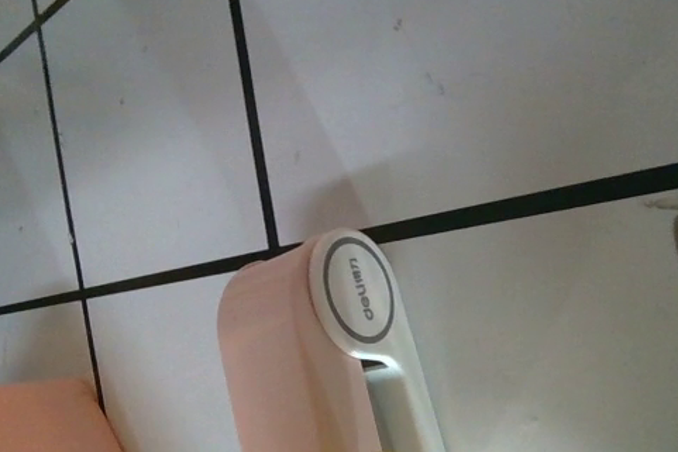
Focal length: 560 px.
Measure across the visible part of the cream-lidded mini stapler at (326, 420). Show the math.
Real size ≈ 3.8 cm
Endpoints: (241, 446), (428, 391)
Size in pixels = √((428 - 241)² + (446 - 391)²) = 195 px
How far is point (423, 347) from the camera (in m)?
0.116
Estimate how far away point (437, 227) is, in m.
0.112
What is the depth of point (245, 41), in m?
0.138
